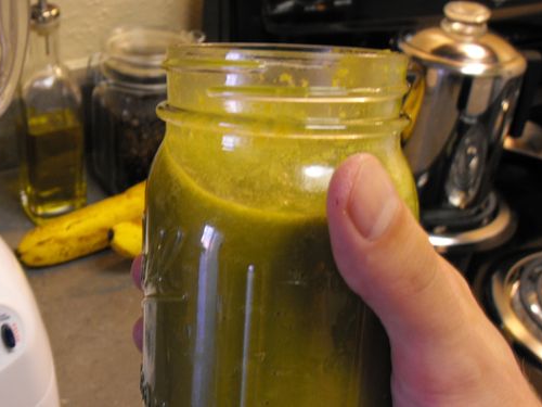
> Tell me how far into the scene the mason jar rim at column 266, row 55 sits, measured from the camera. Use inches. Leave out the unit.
13.6
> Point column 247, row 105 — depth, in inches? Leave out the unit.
13.5
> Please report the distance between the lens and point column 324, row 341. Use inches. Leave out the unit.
13.6
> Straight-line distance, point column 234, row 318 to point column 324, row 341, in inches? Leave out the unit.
1.2
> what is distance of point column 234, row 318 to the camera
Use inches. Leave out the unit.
13.8
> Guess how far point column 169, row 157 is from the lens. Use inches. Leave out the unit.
14.2
